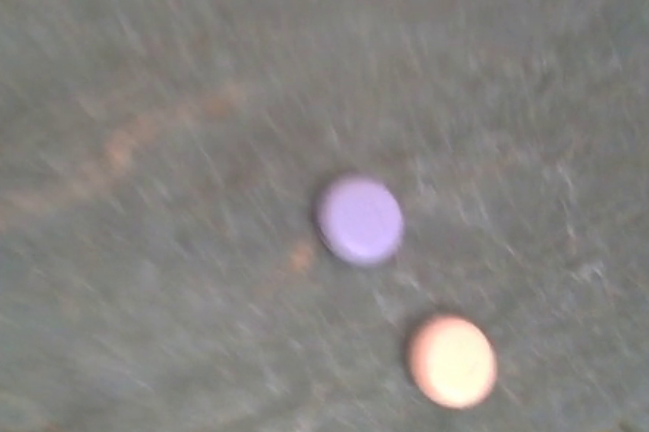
Width across the lilac case near (359, 218), please. Use inches. -> 2.0 inches.
How far from the pink case near (451, 362) is the lilac case near (359, 218) in inches? -> 3.7 inches.
Camera distance of the pink case near (451, 362) in inches? -> 12.4 inches.
